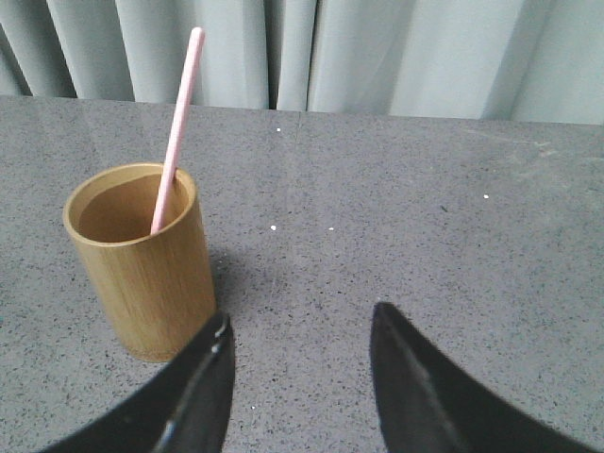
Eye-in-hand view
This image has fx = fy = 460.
Seen from the camera, the spot at pixel column 423, row 146 lies at a depth of fifty-seven centimetres.
From where the picture was taken, the spot at pixel column 549, row 400 is about thirty-three centimetres away.
The distance from the camera to the spot at pixel column 337, row 362 is thirty-five centimetres.
Seen from the camera, the spot at pixel column 513, row 243 lies at a depth of forty-five centimetres.
From the lens, the spot at pixel column 105, row 98 is about sixty-eight centimetres away.
When the spot at pixel column 377, row 34 and the spot at pixel column 171, row 196 are compared by camera distance, the farther is the spot at pixel column 377, row 34.
The real-world distance between the spot at pixel column 171, row 196 and the spot at pixel column 549, row 400 is approximately thirty-one centimetres.
